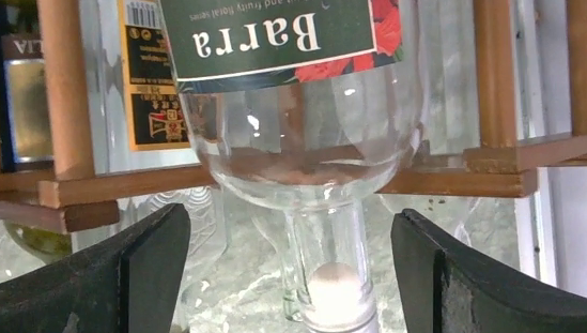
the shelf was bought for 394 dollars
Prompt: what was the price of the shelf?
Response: 394 dollars

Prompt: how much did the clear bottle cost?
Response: can't tell from the photo

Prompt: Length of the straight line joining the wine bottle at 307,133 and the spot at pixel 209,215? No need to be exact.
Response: ~4 inches

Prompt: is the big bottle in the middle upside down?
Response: yes, it is

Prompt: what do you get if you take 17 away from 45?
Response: 45 minus 17 is 28.

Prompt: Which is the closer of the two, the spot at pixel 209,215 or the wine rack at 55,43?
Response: the wine rack at 55,43

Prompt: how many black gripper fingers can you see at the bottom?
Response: there are two black gripper fingers.

